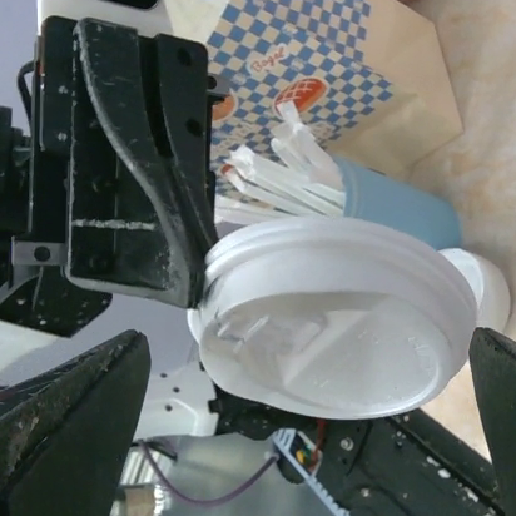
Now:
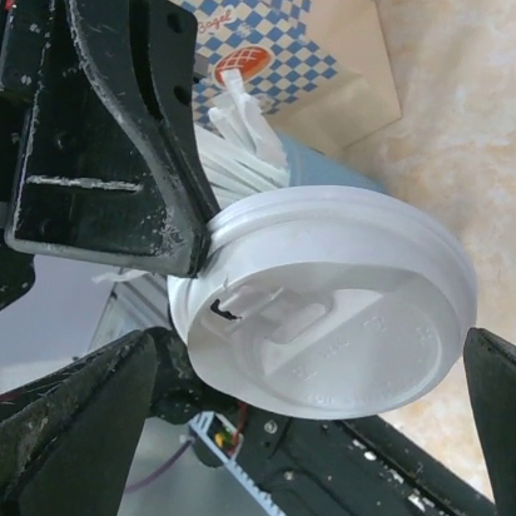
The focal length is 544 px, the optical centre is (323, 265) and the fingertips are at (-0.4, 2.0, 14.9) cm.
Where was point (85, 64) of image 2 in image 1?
[101, 119]
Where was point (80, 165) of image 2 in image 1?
[116, 205]
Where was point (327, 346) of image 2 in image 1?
[331, 357]
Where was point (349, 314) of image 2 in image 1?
[342, 330]
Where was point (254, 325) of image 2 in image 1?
[261, 343]
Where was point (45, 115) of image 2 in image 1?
[81, 166]
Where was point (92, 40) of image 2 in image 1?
[105, 95]
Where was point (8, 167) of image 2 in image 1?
[61, 211]
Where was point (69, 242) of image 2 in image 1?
[111, 275]
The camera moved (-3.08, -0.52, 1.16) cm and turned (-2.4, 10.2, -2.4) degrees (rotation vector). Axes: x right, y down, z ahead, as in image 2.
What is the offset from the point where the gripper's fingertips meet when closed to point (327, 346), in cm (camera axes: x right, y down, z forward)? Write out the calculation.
Same point in image 1: (331, 357)
Lens distortion: small
Without the rotation = (331, 357) rotated by (2.4, -10.2, 2.4) degrees = (230, 333)
Shift in x = 230 - 327 = -97 px
Pixels from centre = 230 - 323 = -93 px
Depth = (focal length * move right - pixels from centre * move ahead) / shift = (544 * (-3.08) - (-93) * 1.16) / (-97) = (-1675.52 - (-107.88)) / (-97) = -1567.64 / (-97) = 16.2 cm
Right of the camera = (x - centre x) * depth / focal length = (327 - 323) * 16.2 / 544 = 0.1 cm
Down from the camera = (y - centre y) * depth / focal length = (346 - 265) * 16.2 / 544 = 2.4 cm
Offset = (right, down, depth) - fingertips = (0.1, 2.4, 16.2) - (-0.4, 2.0, 14.9) = (0.5, 0.4, 1.3) cm
Would the fingertips close on that exact spot? maybe
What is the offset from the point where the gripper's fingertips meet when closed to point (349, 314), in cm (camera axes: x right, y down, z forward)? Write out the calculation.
Same point in image 1: (342, 330)
Lens distortion: small
Without the rotation = (342, 330) rotated by (2.4, -10.2, 2.4) degrees = (242, 306)
Shift in x = 242 - 349 = -107 px
Pixels from centre = 242 - 323 = -81 px
Depth = (focal length * move right - pixels from centre * move ahead) / shift = (544 * (-3.08) - (-81) * 1.16) / (-107) = (-1675.52 - (-93.96)) / (-107) = -1581.56 / (-107) = 14.8 cm
Right of the camera = (x - centre x) * depth / focal length = (349 - 323) * 14.8 / 544 = 0.7 cm
Down from the camera = (y - centre y) * depth / focal length = (314 - 265) * 14.8 / 544 = 1.3 cm
Offset = (right, down, depth) - fingertips = (0.7, 1.3, 14.8) - (-0.4, 2.0, 14.9) = (1.1, -0.7, -0.1) cm
Would the fingertips close on that exact spot? maybe
